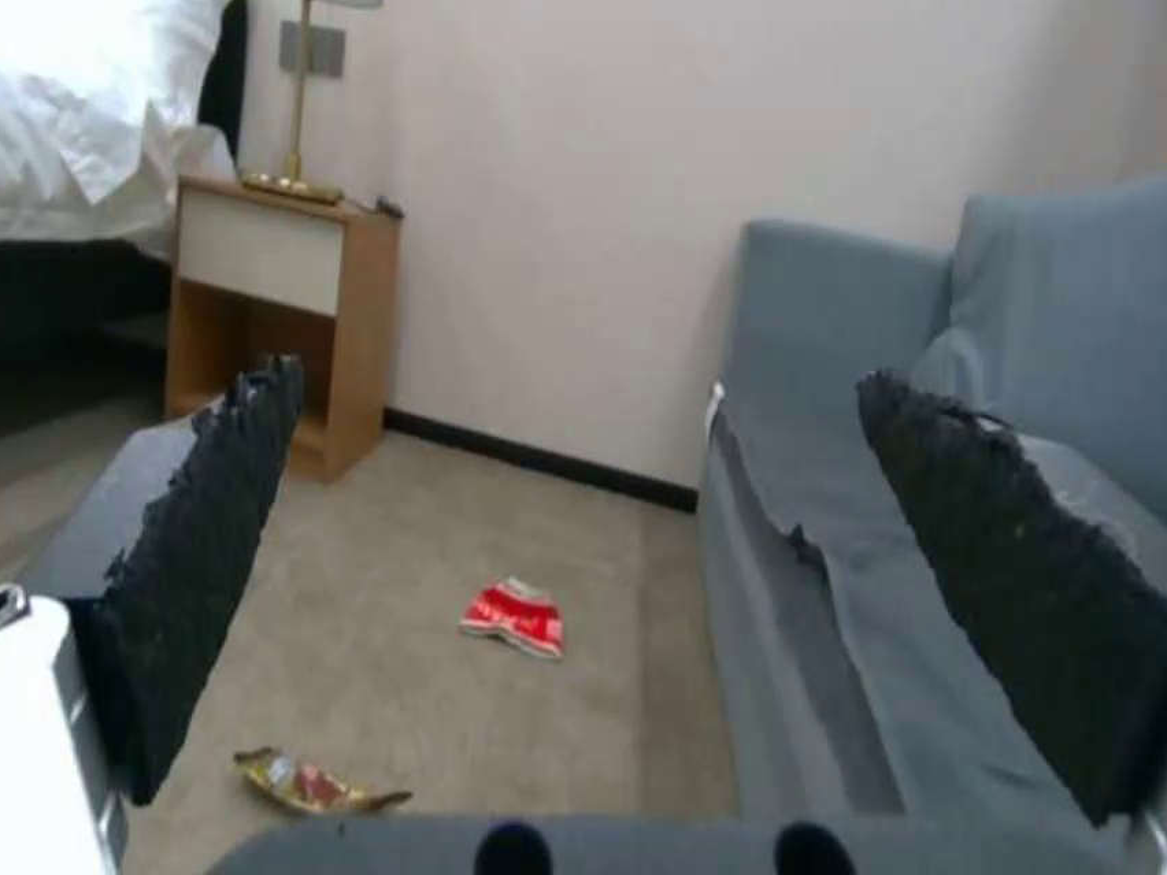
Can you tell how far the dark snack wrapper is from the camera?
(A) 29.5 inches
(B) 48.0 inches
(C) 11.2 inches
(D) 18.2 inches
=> A
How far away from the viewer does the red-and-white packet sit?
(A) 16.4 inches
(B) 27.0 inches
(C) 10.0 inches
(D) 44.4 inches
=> D
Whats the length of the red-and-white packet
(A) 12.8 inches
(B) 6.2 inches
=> B
